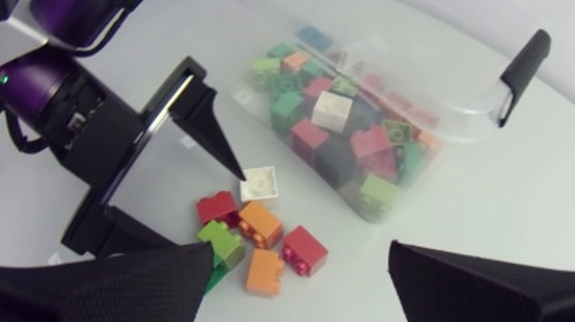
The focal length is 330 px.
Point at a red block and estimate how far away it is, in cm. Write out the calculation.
Position in the image: (304, 252)
Endpoints: (285, 236), (318, 268)
Span in the image = sqrt((318 - 285)**2 + (268 - 236)**2) = 46 px
True span ~ 3.5 cm
Depth = focal length * true span / span in the image = 330 * 3.5 / 46 = 25.1 cm
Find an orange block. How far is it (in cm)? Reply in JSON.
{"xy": [266, 267], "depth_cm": 23.1}
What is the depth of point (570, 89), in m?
0.416
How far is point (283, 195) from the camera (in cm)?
30.1
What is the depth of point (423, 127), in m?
0.137
